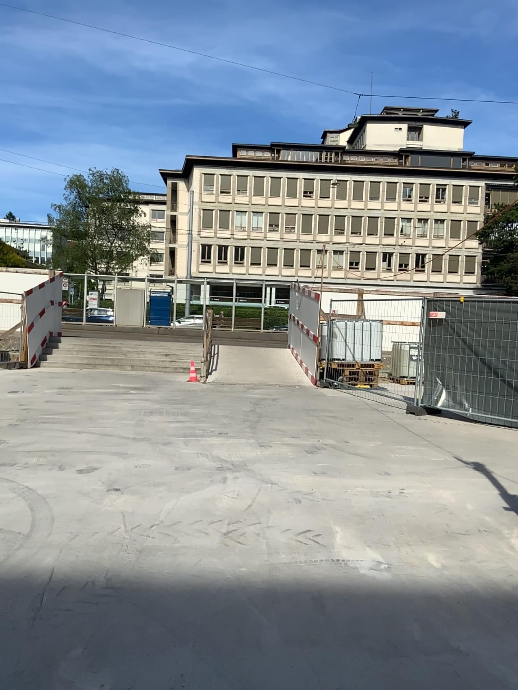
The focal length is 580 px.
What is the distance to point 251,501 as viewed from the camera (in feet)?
15.8

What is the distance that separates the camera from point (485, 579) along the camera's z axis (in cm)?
359

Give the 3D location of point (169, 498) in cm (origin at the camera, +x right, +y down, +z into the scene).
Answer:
(-73, 135, 480)

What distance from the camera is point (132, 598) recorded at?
316cm

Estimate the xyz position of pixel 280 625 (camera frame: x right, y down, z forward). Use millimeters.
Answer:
(118, 1502, 2998)

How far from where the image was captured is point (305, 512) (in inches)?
183

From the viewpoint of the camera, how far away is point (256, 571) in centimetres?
357

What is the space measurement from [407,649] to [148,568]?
5.15ft

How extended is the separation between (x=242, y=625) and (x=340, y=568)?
91cm

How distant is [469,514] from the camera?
15.6 feet

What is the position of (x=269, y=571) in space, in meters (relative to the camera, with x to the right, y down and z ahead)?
(0.07, 1.46, 3.58)

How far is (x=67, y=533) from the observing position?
3.98m

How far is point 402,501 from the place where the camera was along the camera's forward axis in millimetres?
4996

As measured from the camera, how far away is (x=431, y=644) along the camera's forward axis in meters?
2.88
